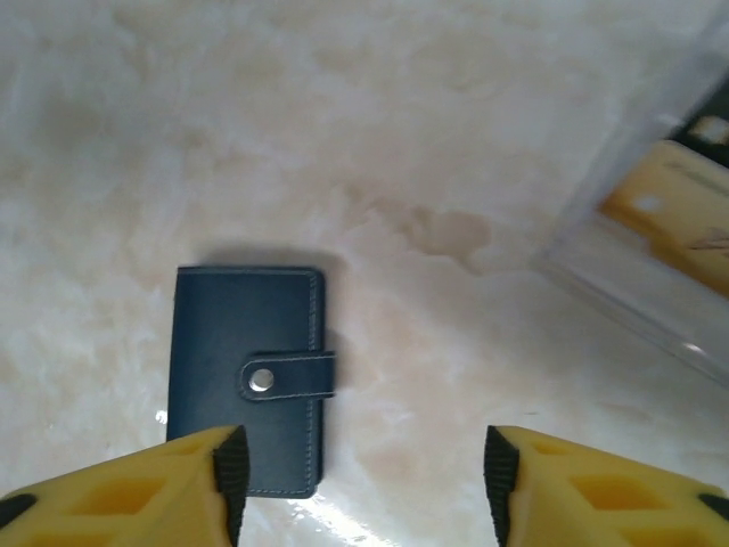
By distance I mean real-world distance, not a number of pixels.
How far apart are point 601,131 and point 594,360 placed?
0.360 ft

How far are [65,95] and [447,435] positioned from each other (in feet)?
0.941

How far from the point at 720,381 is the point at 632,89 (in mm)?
141

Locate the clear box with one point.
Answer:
[661, 262]

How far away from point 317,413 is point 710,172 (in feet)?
0.590

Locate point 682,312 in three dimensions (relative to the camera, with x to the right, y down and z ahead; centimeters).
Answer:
(14.4, 1.6, 20.1)

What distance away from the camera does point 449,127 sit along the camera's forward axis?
22.7cm

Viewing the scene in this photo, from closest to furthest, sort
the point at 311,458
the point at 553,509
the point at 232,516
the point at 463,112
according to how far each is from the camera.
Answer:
the point at 553,509
the point at 232,516
the point at 311,458
the point at 463,112

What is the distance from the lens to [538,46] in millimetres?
225

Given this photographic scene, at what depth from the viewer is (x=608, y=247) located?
20.9 centimetres

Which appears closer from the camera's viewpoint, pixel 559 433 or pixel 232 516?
pixel 232 516

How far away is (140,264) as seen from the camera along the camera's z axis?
24.2cm

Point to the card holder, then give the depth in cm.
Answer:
(245, 376), 20.2 cm

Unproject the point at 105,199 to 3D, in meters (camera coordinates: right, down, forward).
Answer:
(-0.146, -0.044, 0.249)

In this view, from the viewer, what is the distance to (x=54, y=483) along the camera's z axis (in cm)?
6.8

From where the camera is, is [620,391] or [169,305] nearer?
[620,391]

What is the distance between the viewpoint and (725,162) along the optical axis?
17.0 cm

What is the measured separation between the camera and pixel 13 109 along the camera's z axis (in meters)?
0.266

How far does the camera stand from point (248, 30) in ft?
0.819
